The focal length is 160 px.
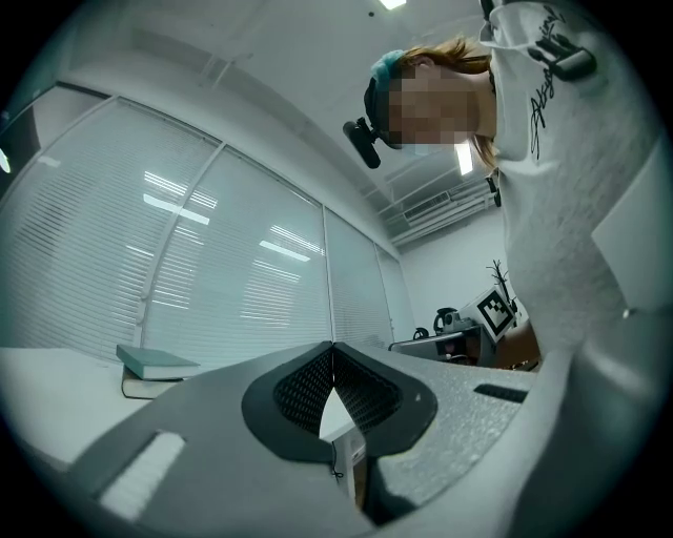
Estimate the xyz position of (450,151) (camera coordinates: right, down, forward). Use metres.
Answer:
(1.916, -1.855, 1.981)

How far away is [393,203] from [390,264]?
112.9 cm

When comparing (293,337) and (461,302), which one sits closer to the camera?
(293,337)

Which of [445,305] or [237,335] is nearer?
[237,335]

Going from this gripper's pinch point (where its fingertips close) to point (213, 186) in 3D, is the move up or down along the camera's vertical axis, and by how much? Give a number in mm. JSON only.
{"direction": "up", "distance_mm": 546}

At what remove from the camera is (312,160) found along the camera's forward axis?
1.914m

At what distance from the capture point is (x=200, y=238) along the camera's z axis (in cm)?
68.2

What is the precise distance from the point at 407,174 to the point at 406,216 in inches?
30.24

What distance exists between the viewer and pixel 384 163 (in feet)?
7.526

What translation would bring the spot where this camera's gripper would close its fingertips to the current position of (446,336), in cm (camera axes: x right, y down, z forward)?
(13.0, 3.9, 5.4)

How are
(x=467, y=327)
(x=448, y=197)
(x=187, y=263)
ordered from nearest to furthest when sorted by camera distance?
1. (x=467, y=327)
2. (x=187, y=263)
3. (x=448, y=197)

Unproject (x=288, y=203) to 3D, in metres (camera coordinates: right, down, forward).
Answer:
(-0.412, -0.521, 1.311)

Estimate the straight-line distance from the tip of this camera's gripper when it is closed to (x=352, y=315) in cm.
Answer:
135.1

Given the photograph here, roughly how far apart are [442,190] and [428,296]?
2096 mm

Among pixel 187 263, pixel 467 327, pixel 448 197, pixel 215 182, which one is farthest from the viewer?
pixel 448 197

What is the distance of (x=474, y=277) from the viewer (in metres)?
2.299

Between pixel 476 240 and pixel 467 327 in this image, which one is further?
pixel 476 240

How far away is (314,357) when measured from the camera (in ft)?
0.283

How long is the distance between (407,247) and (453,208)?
4.144ft

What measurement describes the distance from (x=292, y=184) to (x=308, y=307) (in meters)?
1.126

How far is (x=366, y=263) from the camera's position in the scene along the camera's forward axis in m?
1.982

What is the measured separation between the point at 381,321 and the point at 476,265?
2.216 meters

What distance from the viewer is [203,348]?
530 mm

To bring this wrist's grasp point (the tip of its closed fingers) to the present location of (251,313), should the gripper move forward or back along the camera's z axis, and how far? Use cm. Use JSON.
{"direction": "forward", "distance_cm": 66.3}

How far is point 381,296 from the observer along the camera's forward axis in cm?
194.6

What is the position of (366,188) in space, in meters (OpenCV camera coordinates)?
(0.565, -1.367, 2.738)

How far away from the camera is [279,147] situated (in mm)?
1451
